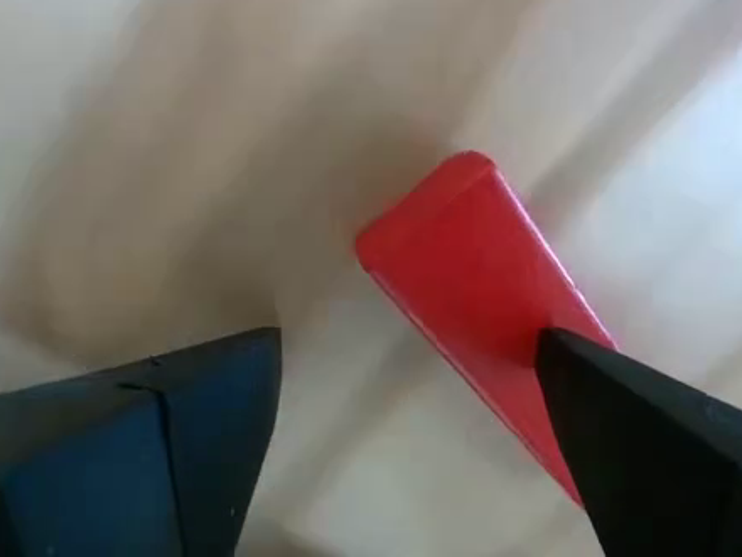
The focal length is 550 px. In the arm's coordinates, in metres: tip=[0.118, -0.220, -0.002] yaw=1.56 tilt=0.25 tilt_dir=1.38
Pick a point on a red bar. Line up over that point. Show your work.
Red bar: pixel (483, 296)
Going straight down, the gripper lands at: (399, 334)
Offset right in the image ≈ 0.012 m
Offset up in the image ≈ 0.015 m
Image right, in the arm's axes = (cos(yaw), sin(yaw)) = (cos(1.56), sin(1.56)) = (0.011, 1.000)
Image up, in the arm's axes = (-sin(yaw), cos(yaw)) = (-1.000, 0.011)
Move = offset right · image right + offset up · image up = 0.012 · (0.011, 1.000) + 0.015 · (-1.000, 0.011) = (-0.015, 0.012) m
Goal = tip + move = (0.118, -0.220) + (-0.015, 0.012) = (0.103, -0.208) m
Length of the move = √((-0.015)² + 0.012²) = 0.019 m
Lined up before moving (within 0.02 m)? 0.019 < 0.02, so yes
